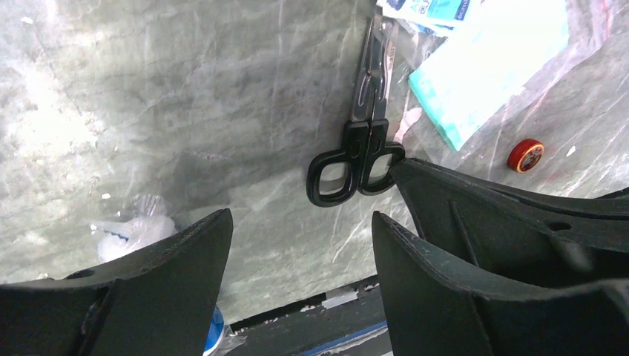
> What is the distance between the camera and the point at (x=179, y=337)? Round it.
4 inches from the camera.
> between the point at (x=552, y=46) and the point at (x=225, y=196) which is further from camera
The point at (x=552, y=46) is farther.
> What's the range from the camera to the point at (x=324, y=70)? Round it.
Looks like 6 inches.
